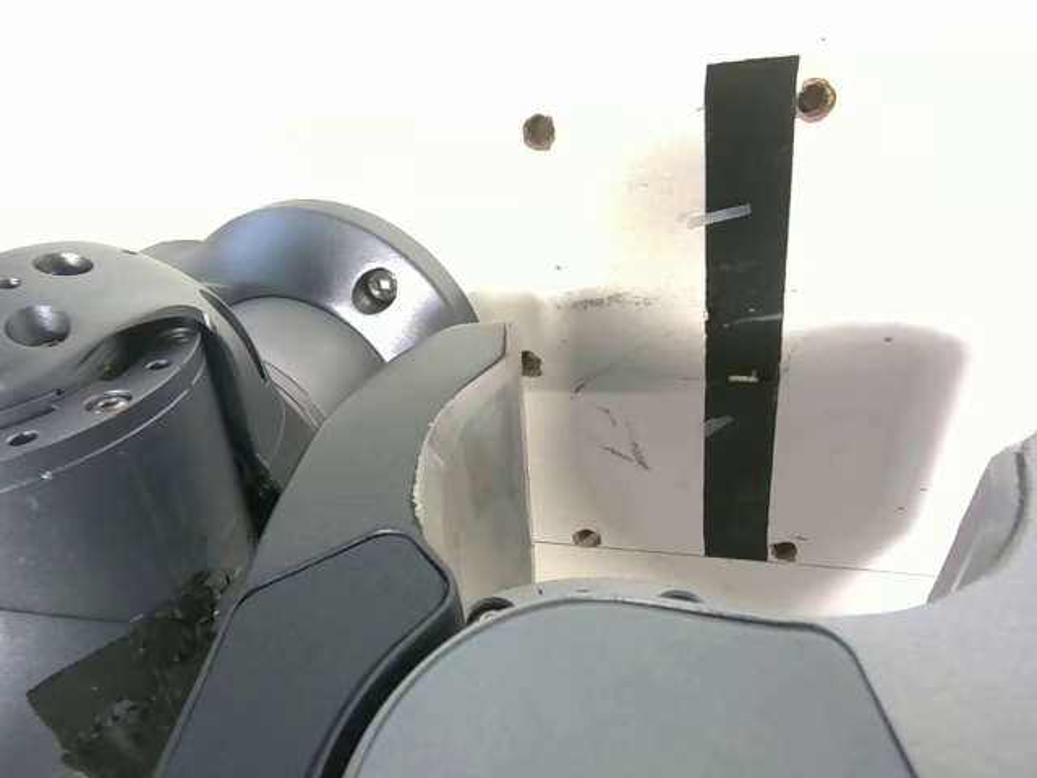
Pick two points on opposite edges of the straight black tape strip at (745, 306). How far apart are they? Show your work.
Real span ≈ 2.0 cm
Edge pixels: (705, 304), (783, 308)
Span in the image = sqrt((783 - 705)^2 + (308 - 304)^2) = 78 px
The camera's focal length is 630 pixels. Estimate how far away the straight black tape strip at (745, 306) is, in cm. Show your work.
Distance from the camera = focal length * real span / span in the image = 630 * 2.0 / 78 = 16.2 cm
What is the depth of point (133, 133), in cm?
19.3
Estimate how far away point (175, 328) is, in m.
0.113
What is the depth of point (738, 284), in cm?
17.0
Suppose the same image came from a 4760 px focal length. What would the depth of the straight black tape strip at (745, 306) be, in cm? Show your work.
Distance from the camera = focal length * real span / span in the image = 4760 * 2.0 / 78 = 122.1 cm
